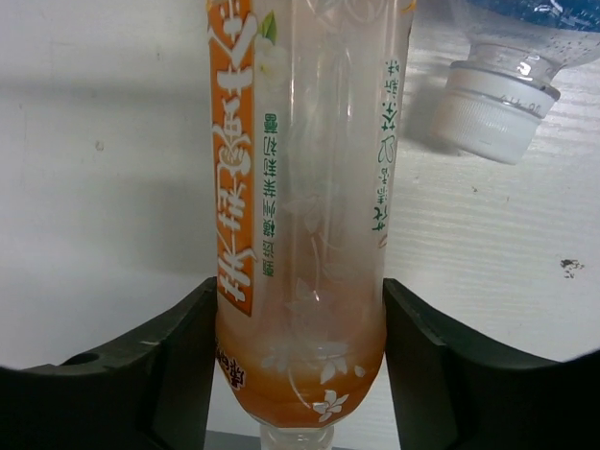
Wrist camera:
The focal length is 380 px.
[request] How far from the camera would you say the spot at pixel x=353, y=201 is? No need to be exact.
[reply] 10cm
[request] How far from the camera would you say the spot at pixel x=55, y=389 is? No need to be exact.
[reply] 5cm
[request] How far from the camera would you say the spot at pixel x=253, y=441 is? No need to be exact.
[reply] 20cm
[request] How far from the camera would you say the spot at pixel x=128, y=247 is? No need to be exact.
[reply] 18cm
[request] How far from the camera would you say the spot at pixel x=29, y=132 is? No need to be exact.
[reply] 17cm
